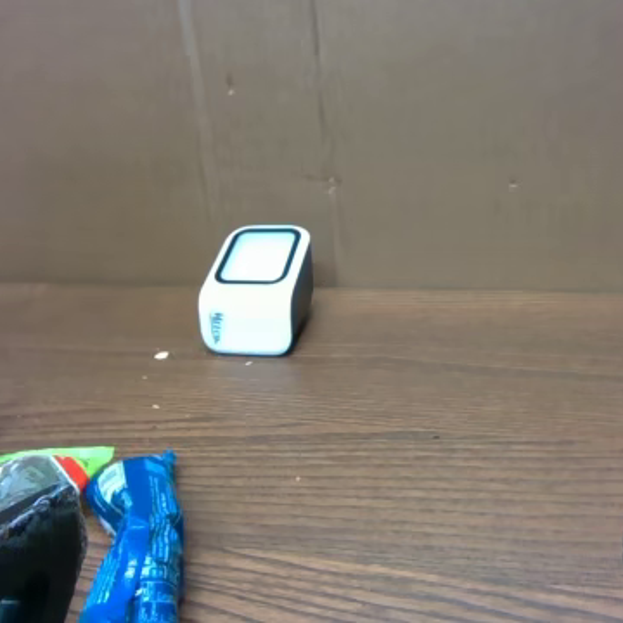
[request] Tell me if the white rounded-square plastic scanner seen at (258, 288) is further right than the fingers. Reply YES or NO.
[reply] NO
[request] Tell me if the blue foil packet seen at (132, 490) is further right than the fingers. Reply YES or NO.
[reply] NO
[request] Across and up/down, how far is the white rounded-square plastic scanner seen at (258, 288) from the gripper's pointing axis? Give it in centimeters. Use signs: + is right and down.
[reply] (-8.8, 12.6)
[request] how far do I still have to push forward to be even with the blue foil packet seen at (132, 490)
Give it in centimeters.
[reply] 16.5
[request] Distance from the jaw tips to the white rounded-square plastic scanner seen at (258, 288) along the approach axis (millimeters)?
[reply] 408
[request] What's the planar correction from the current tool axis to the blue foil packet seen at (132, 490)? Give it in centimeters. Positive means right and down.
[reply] (-12.1, 14.7)
